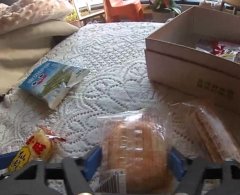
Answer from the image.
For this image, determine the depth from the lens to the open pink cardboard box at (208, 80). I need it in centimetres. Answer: It's about 17.1 centimetres away.
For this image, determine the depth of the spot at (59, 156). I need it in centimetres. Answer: It's about 18.3 centimetres away.
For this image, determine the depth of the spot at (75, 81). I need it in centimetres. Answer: It's about 26.8 centimetres away.
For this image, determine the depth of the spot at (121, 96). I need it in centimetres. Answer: It's about 23.1 centimetres away.
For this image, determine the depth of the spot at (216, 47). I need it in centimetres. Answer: It's about 25.4 centimetres away.
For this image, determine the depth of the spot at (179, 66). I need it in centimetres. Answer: It's about 18.8 centimetres away.
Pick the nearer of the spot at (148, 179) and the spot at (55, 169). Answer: That's the spot at (55, 169).
